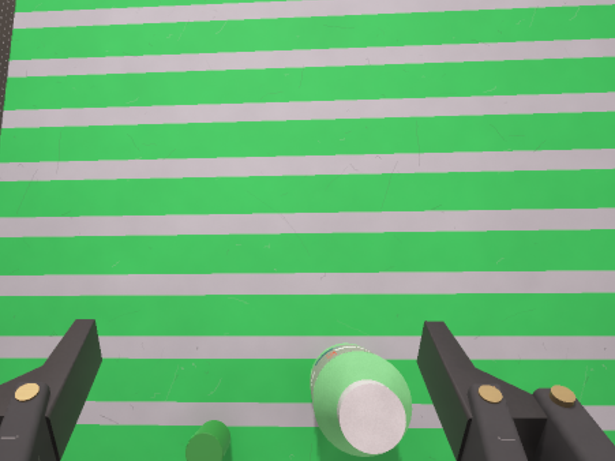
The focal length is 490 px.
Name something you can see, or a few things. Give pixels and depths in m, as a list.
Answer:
- bottle [360, 400]: 0.232 m
- cylinder [207, 446]: 0.304 m

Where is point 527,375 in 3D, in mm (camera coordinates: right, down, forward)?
(146, 97, 351)

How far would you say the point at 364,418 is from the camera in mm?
231

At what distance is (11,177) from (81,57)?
0.367ft

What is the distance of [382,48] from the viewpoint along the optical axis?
0.388 meters

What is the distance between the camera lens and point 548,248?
0.365m

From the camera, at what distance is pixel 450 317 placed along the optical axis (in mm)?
356

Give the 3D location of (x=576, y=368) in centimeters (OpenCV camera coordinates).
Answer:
(17.9, 9.2, 35.3)

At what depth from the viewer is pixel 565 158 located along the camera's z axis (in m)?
0.376

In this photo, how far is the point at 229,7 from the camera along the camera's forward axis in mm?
392

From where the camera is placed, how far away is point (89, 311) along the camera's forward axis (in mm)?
351

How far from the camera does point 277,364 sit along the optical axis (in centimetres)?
34.8
